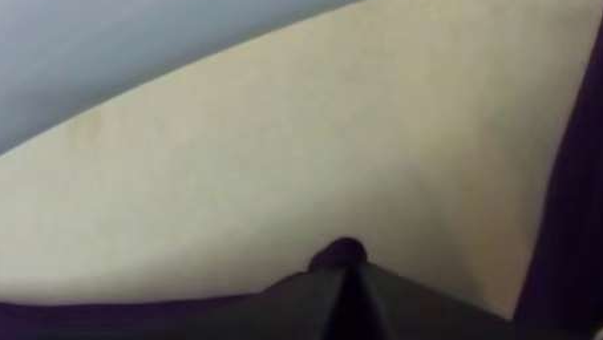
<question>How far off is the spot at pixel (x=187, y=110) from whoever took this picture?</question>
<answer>Around 0.259 m</answer>
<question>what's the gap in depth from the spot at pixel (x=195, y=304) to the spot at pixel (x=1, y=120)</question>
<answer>Around 0.305 m</answer>
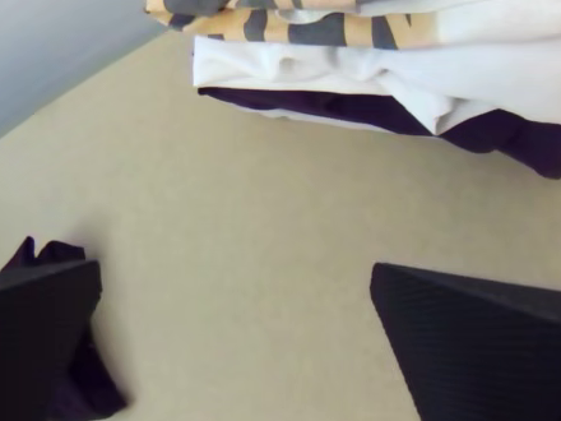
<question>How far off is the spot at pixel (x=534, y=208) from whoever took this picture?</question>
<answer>Around 0.282 m</answer>
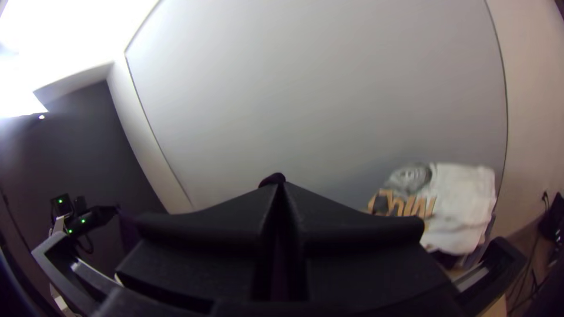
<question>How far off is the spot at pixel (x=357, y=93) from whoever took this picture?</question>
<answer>Around 0.640 m</answer>
